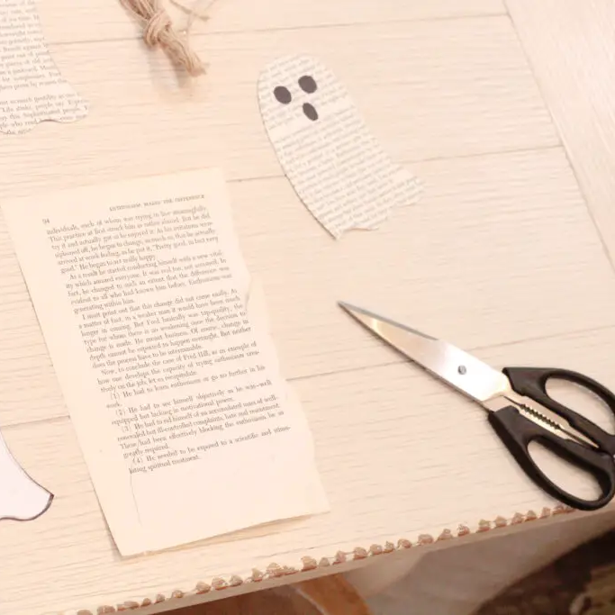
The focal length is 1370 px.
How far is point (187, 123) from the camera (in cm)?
70.7
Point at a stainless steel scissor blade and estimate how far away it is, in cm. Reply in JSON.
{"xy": [459, 370], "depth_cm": 67.6}
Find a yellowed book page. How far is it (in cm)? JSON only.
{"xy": [164, 360], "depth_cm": 65.0}
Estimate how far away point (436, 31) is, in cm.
77.1
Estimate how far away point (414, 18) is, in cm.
77.0
